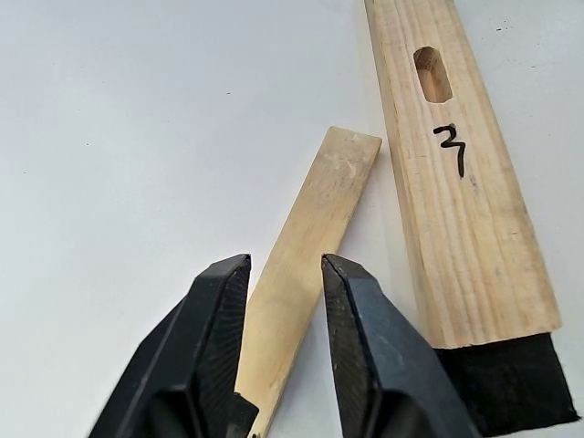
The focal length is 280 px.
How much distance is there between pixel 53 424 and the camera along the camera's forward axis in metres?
0.118

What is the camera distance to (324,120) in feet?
0.489

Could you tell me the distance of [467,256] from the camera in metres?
0.097

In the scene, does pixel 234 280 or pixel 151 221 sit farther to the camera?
pixel 151 221

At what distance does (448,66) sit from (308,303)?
0.122 meters

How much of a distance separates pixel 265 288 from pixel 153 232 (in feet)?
0.215

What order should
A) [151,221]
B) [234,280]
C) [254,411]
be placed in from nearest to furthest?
[234,280], [254,411], [151,221]

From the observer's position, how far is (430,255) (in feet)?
0.323

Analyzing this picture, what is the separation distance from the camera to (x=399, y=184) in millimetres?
121

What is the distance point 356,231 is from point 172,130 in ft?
0.377

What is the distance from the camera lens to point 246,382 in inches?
4.12

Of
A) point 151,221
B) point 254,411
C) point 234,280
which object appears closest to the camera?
point 234,280

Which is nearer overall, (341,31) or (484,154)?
(484,154)

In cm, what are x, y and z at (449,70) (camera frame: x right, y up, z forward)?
(7.0, 7.4, 12.3)

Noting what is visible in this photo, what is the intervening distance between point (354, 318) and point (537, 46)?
0.579ft

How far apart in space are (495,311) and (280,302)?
75 mm

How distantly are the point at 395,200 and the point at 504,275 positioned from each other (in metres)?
0.056

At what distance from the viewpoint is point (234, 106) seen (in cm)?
15.6

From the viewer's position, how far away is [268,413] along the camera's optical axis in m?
0.101

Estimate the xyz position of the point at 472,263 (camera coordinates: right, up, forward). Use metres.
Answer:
(0.062, -0.008, 0.096)

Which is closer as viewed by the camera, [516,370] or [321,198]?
[516,370]

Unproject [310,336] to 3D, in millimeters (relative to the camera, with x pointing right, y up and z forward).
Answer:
(9, -44, 126)

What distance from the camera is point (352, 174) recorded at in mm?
128
